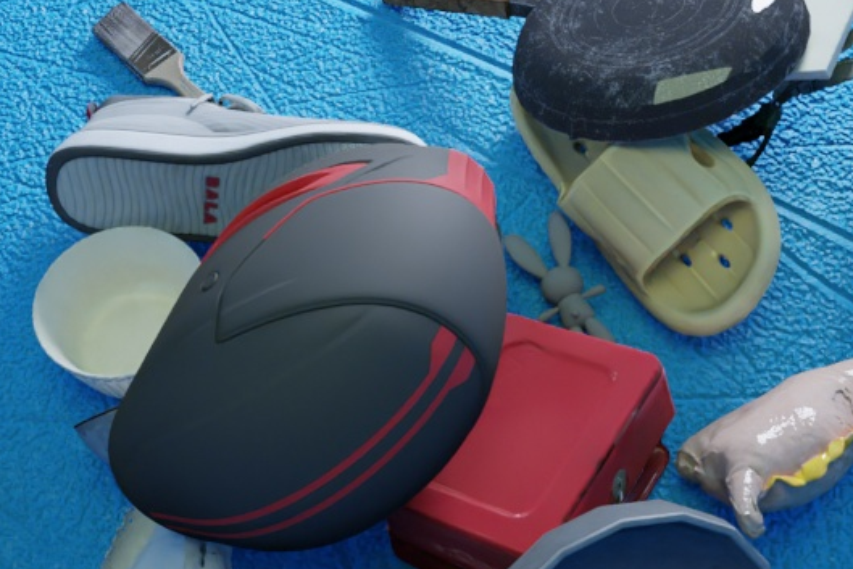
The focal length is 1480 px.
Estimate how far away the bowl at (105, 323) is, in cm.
98.2
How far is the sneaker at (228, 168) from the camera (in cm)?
104.1
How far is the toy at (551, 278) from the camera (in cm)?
98.6
